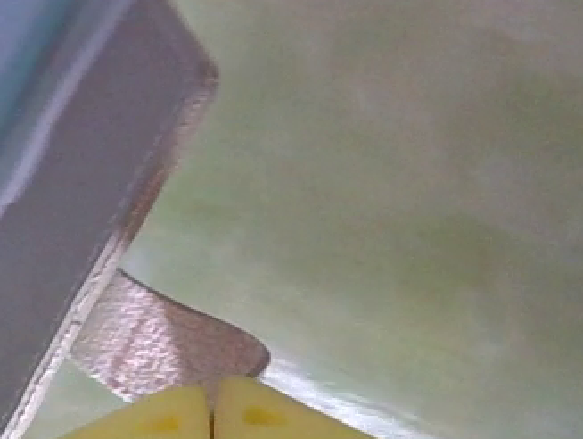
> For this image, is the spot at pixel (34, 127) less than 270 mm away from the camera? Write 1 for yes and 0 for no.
1
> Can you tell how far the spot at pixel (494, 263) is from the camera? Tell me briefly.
I'd say 147 mm.
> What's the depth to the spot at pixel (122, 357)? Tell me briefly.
150 mm or so.
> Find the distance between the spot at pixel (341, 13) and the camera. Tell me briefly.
Depth: 148 mm.
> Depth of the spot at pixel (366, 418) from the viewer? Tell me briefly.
159 mm.
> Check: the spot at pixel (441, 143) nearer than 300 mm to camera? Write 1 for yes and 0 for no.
1
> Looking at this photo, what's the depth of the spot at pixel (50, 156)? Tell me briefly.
It's roughly 149 mm from the lens.
